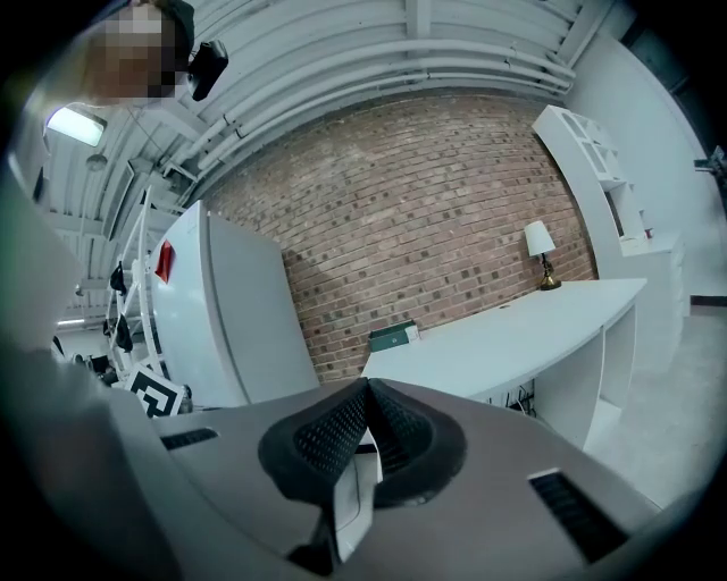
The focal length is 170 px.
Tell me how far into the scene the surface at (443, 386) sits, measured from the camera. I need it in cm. roughly 40.3 cm
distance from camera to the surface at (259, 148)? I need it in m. roughly 1.182 m
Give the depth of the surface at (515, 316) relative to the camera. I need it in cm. roughly 65.5 cm
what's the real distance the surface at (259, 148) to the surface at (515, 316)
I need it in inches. roughly 91.8 in
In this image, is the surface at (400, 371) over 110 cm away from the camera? nope
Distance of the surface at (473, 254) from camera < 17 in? nope
